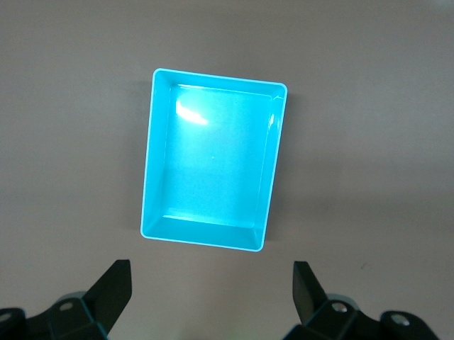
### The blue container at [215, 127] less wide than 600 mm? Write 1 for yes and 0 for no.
1

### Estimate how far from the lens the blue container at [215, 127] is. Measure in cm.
59.6 cm.

